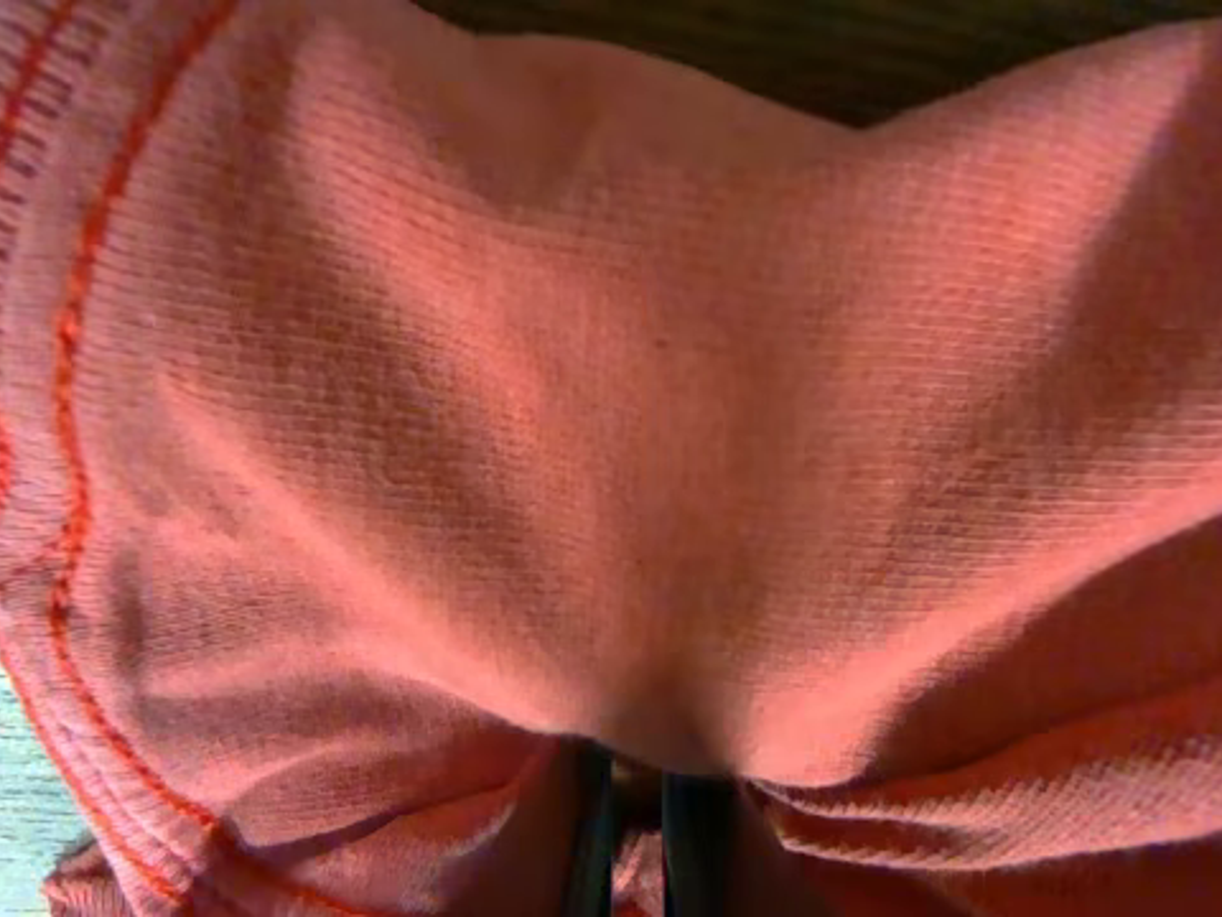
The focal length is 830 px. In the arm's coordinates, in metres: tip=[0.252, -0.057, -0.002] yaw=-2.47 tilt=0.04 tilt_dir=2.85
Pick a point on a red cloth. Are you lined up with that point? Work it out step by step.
Red cloth: pixel (520, 398)
Spot straight below the gripper: (636, 752)
Offset right in the picture ≈ -0.011 m
Offset up in the picture ≈ 0.044 m
Picture right, in the arm's axes = (cos(yaw), sin(yaw)) = (cos(-2.47), sin(-2.47)) = (-0.783, -0.622)
Picture up, in the arm's axes = (-sin(yaw), cos(yaw)) = (0.622, -0.783)
Move = offset right × picture right + offset up × picture up = -0.011 × (-0.783, -0.622) + 0.044 × (0.622, -0.783) = (0.036, -0.028) m
Target = tip + move = (0.252, -0.057) + (0.036, -0.028) = (0.288, -0.085) m
Length of the move = √(0.036² + (-0.028)²) = 0.046 m
Lined up (within 0.02 m)? 0.046 ≥ 0.02, so no
